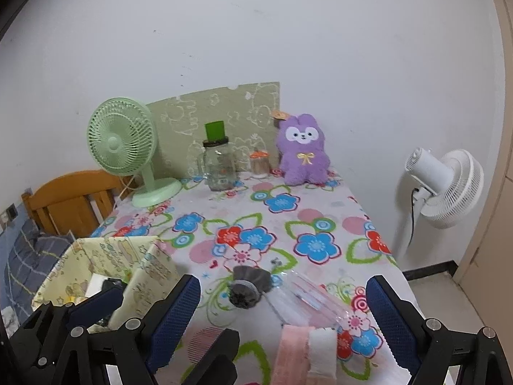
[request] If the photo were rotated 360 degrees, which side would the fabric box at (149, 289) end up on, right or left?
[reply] left
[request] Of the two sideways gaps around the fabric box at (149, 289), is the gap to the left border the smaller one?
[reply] yes
